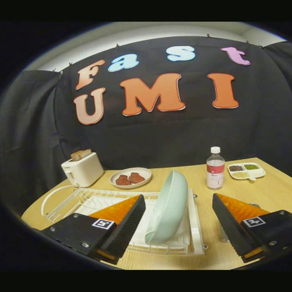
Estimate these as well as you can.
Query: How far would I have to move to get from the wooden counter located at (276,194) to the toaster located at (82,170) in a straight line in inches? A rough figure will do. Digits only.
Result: 30
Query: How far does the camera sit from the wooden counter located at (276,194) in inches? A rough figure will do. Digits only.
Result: 9
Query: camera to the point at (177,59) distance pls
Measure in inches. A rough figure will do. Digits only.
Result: 21
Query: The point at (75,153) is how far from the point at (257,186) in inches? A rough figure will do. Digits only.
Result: 31
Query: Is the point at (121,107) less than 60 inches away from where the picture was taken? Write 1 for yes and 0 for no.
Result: 1
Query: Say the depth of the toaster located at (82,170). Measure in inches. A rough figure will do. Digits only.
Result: 22
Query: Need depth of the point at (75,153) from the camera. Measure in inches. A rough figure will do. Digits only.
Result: 24
